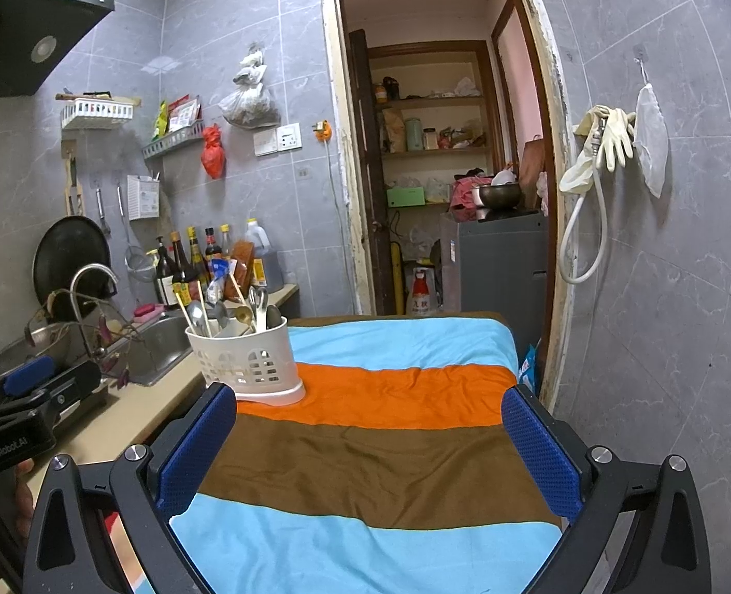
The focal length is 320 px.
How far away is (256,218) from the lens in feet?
3.448

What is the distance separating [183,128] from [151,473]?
1.161 meters

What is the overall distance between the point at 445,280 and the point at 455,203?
1.742ft

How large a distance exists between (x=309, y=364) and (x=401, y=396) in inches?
7.51

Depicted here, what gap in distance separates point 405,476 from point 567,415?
1181 mm

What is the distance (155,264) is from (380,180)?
1277 mm

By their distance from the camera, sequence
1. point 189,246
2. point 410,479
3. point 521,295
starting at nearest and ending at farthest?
point 410,479 → point 189,246 → point 521,295

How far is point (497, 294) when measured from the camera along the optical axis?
4.491 feet

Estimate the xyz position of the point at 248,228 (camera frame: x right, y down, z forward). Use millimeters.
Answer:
(-393, -229, 1002)

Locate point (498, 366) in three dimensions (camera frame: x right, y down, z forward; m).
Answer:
(0.231, 0.122, 0.510)

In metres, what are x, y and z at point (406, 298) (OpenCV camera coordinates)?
(0.277, 0.007, 2.152)

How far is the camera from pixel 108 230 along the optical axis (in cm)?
79.2

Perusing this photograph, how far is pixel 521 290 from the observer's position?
1.351 meters

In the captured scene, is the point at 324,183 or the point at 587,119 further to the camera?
the point at 324,183

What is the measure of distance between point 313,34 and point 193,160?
643 mm

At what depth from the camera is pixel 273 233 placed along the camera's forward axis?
1059 millimetres

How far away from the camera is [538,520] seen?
0.219 m

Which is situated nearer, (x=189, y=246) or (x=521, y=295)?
(x=189, y=246)

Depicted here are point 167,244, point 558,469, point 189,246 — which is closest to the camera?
point 558,469

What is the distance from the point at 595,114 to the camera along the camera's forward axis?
610 millimetres

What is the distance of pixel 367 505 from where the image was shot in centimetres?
27.9

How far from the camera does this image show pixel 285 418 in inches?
17.19

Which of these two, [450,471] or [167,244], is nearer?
[450,471]
